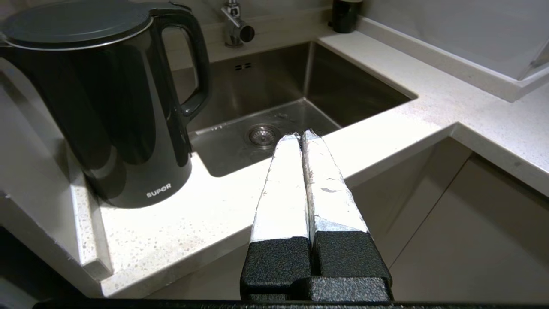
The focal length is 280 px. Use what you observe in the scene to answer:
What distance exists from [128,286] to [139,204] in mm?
105

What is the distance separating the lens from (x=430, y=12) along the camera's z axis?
0.678 meters

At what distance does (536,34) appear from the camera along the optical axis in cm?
54.8

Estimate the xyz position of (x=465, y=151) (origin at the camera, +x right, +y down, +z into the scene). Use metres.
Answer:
(0.386, -0.013, 0.561)

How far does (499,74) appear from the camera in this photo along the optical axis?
0.618 metres

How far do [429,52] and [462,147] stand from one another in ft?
0.954

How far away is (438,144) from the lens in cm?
59.8

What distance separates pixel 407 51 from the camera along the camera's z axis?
29.51 inches

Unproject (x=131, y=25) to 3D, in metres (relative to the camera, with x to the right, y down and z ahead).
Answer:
(-0.126, -0.117, 0.243)

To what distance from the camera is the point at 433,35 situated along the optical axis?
2.280 feet

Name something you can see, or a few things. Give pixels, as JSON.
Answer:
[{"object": "counter", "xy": [179, 223]}, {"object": "kettle", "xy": [107, 107]}]

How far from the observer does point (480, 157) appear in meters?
0.541

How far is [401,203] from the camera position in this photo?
2.401 feet
